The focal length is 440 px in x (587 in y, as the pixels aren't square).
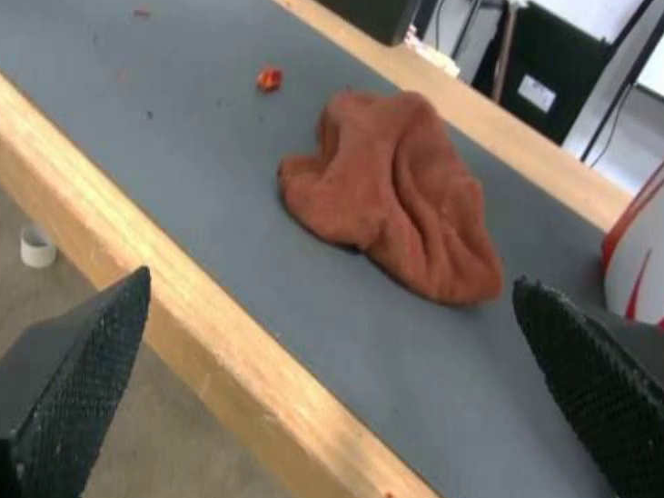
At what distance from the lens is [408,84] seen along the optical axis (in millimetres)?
567

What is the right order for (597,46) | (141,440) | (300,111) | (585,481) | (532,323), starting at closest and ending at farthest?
(532,323), (585,481), (300,111), (141,440), (597,46)

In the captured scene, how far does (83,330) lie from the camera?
0.085 metres

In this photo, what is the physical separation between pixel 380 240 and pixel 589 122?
8.296 ft

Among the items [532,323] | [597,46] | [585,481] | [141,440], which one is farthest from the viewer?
[597,46]

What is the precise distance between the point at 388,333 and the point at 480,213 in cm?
8.4

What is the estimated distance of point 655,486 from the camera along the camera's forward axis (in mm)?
83

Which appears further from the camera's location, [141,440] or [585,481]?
[141,440]

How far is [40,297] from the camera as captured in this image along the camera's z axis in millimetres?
1024

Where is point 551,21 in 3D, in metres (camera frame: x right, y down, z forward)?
(1.076, -0.841, 2.302)

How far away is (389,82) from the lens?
1.717 ft

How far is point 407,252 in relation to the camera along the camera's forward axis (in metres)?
0.244

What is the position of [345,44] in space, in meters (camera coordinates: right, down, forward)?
(0.016, -0.197, 0.580)

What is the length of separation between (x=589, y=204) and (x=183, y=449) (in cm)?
84.9

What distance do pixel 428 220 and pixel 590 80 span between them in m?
2.328

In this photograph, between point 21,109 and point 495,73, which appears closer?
point 21,109

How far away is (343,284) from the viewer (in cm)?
22.8

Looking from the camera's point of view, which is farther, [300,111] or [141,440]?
[141,440]

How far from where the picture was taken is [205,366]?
0.171m

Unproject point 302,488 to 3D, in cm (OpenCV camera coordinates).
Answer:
(-1.1, 6.7, 16.3)

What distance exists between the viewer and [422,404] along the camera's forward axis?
19.5 centimetres

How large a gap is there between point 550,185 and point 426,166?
0.924ft

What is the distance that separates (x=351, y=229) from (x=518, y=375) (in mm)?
105
